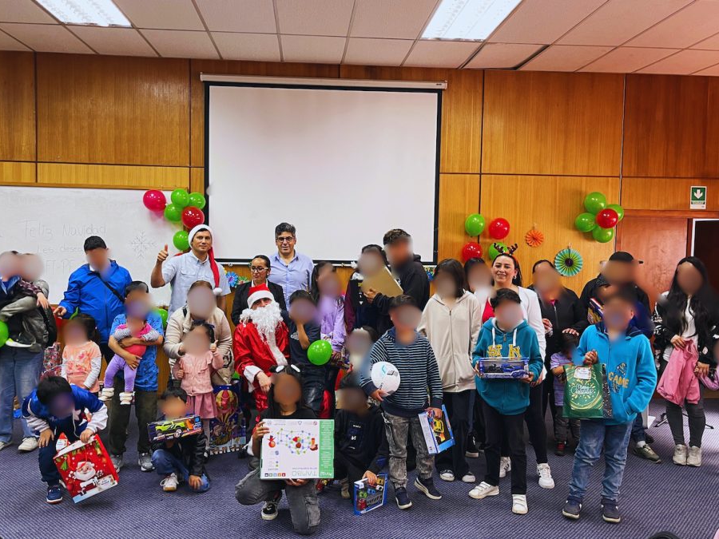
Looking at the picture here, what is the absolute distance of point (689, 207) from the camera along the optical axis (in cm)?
572

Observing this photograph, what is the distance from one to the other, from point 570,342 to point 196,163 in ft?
12.7

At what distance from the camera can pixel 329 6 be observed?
390 centimetres

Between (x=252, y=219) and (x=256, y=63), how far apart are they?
5.28ft

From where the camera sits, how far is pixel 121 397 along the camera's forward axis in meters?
3.38

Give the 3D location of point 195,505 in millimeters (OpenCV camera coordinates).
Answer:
(-982, 1408, 2995)

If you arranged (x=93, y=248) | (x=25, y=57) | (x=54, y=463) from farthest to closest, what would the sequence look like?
(x=25, y=57) > (x=93, y=248) > (x=54, y=463)

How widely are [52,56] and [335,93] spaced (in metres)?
2.86

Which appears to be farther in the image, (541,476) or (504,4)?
(504,4)

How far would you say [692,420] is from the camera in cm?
381

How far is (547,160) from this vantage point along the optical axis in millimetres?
5551

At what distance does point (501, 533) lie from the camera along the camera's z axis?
2757 mm

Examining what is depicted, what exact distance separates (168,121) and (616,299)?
4.40m

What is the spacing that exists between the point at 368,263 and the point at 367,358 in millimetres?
716

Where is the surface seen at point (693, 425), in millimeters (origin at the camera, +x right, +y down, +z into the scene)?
(2465, 1150, 3795)

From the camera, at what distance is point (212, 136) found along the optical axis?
5135mm

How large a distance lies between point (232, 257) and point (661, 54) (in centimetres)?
462

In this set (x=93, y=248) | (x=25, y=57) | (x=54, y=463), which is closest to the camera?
(x=54, y=463)

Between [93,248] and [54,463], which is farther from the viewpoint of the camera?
[93,248]

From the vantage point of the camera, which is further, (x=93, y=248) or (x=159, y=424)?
(x=93, y=248)

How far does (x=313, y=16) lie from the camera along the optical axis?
4062 mm

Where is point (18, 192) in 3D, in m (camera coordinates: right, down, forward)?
(-3.40, -0.77, 4.96)

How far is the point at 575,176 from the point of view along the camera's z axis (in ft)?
18.3
